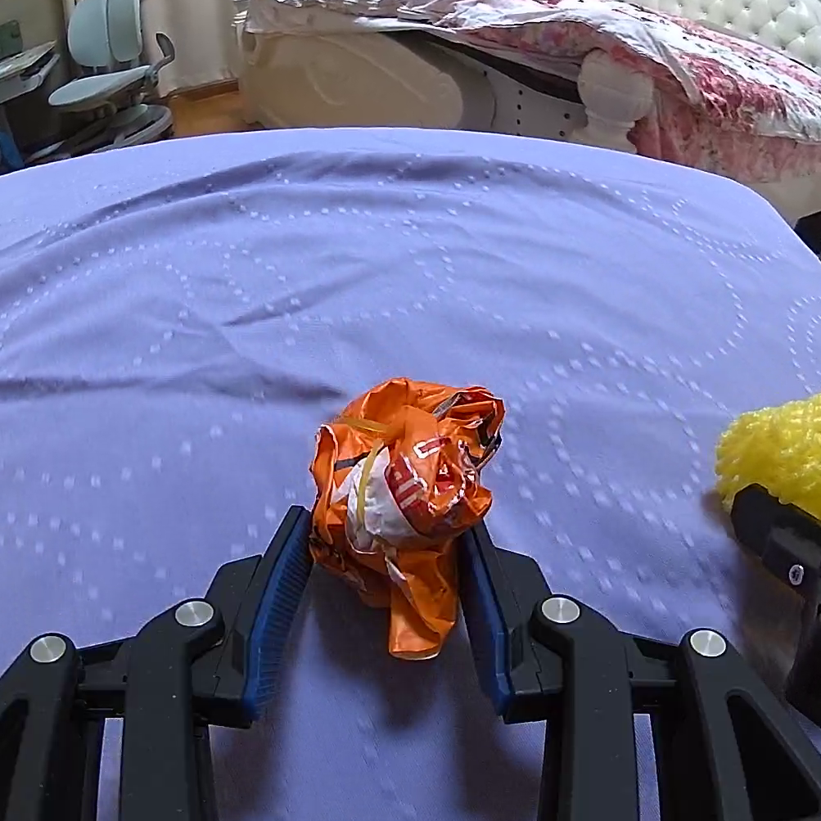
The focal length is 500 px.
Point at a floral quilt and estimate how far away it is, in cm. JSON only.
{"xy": [620, 33], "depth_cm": 37.3}
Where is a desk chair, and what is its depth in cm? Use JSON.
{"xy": [120, 57], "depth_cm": 163.2}
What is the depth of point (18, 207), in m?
0.286
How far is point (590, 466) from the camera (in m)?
0.143
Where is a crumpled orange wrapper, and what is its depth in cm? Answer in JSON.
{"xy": [407, 483], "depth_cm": 9.1}
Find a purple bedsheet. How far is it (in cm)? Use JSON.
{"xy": [210, 303], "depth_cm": 19.6}
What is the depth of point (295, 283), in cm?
20.4
